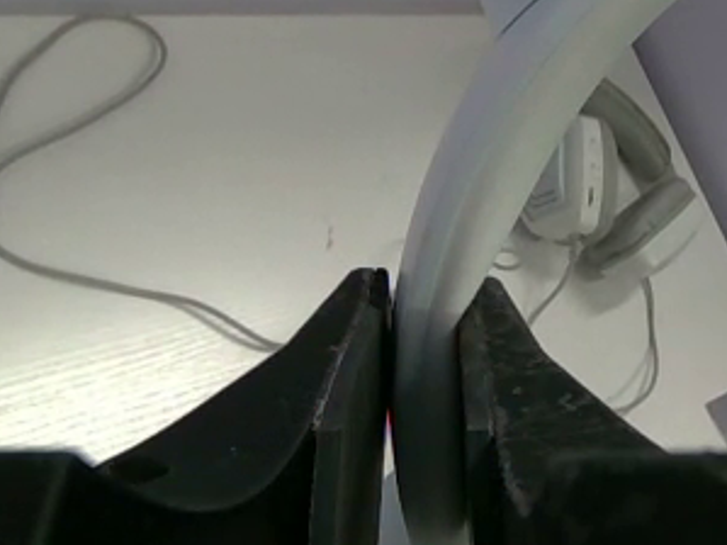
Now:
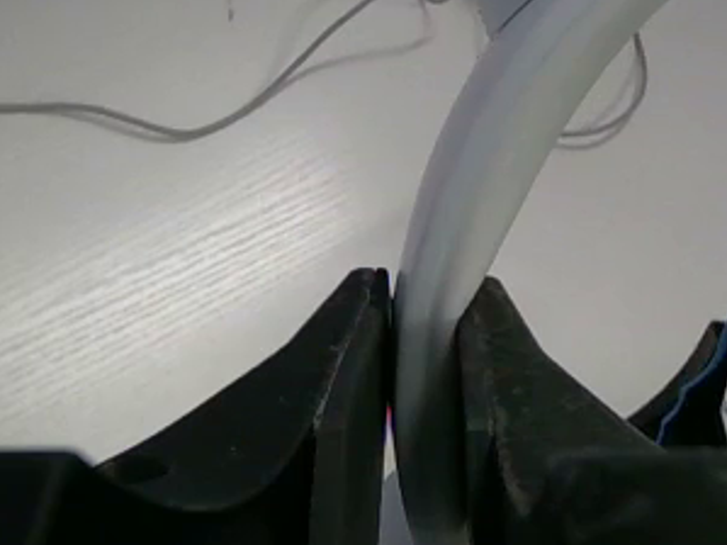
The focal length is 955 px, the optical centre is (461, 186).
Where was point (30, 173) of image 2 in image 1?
[141, 356]
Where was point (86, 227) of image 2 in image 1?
[178, 415]
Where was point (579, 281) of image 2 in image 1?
out of view
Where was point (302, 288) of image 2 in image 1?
hidden
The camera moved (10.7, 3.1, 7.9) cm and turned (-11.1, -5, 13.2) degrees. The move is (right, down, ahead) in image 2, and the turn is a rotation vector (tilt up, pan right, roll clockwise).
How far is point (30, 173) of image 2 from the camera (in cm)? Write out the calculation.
Same point in image 1: (141, 356)
Lens distortion: small
Corrected for the turn = (141, 356) rotated by (11.1, 5, -13.2) degrees = (261, 225)
Shift in x = 261 - 30 = 231 px
Pixels from centre = 261 - 461 = -200 px
Depth = (focal length * move right - pixels from centre * move ahead) / shift = (955 * 10.7 - (-200) * 7.9) / 231 = (10218.5 - (-1580)) / 231 = 11798.5 / 231 = 51.1 cm
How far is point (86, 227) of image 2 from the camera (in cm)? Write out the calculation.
Same point in image 1: (178, 415)
Lens distortion: small
Corrected for the turn = (178, 415) rotated by (11.1, 5, -13.2) degrees = (309, 270)
Shift in x = 309 - 86 = 223 px
Pixels from centre = 309 - 461 = -152 px
Depth = (focal length * move right - pixels from centre * move ahead) / shift = (955 * 10.7 - (-152) * 7.9) / 223 = (10218.5 - (-1200.8)) / 223 = 11419.3 / 223 = 51.2 cm
